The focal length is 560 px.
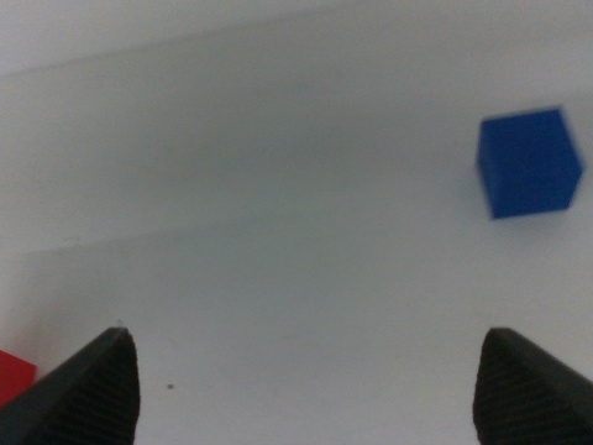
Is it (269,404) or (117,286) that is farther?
(117,286)

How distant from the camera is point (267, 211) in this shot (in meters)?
0.438

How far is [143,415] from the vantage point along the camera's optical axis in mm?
381

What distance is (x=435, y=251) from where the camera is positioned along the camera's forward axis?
39.2cm

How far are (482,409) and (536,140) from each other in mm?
278

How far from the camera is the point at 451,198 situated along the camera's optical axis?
0.410 m

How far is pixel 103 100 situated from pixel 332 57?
22.7 centimetres

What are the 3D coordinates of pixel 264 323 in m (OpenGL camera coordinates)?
(-0.022, -0.071, -0.395)

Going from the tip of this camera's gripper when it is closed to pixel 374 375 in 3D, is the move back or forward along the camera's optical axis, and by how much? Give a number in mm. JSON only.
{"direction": "forward", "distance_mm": 242}

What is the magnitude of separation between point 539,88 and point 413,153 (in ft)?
0.359

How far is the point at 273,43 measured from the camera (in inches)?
20.71

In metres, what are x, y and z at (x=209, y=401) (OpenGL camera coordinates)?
(-0.059, -0.121, -0.377)

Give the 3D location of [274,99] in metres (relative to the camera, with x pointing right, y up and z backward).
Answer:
(-0.019, 0.109, -0.493)

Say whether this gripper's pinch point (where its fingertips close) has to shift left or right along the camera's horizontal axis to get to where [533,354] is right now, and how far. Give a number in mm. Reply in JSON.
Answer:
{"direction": "right", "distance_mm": 40}

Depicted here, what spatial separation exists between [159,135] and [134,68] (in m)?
0.098

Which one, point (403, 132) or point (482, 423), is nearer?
point (482, 423)

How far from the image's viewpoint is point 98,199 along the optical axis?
482 millimetres

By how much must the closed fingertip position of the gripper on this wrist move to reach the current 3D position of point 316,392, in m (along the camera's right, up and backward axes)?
(0.011, -0.079, -0.245)

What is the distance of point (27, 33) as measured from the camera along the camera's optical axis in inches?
21.89

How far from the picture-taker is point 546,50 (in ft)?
1.495

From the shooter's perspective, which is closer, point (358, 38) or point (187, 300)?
point (187, 300)

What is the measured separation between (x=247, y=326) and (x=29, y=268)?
202 millimetres

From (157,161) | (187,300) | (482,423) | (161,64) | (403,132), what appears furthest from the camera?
(161,64)

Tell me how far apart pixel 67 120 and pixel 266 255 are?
10.37 inches

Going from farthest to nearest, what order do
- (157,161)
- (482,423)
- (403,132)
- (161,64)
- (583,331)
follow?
(161,64), (157,161), (403,132), (583,331), (482,423)

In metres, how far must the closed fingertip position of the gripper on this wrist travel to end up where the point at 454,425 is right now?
0.254

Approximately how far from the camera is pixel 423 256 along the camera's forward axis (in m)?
0.393
